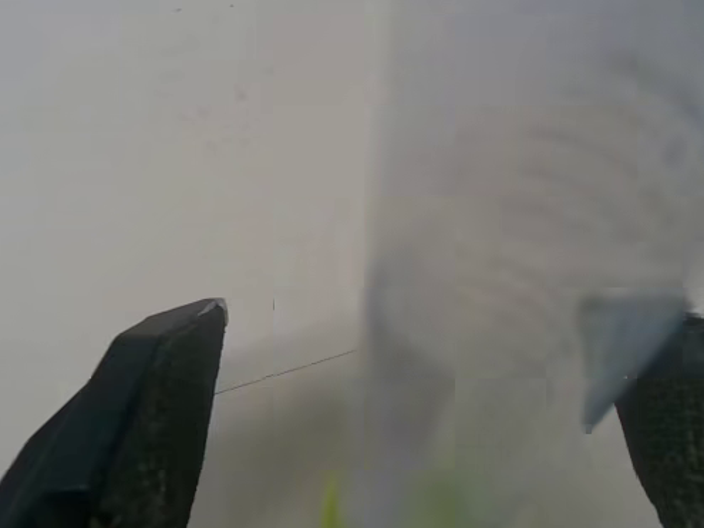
The photo places the spot at pixel (179,352) at a depth of eight centimetres.
The actual distance between the spot at pixel (300,396) and the spot at pixel (700,491) is close to eight centimetres.
Looking through the camera, the spot at pixel (59,439) is about six centimetres away.
From the camera's viewpoint, the closer of the spot at pixel (700,491) and the spot at pixel (300,396) is the spot at pixel (700,491).
In this image, the depth of the spot at pixel (174,484) is roughly seven centimetres.
The z-distance from the camera to the spot at pixel (174,369) is eight centimetres.
The spot at pixel (148,424) sits seven centimetres from the camera.
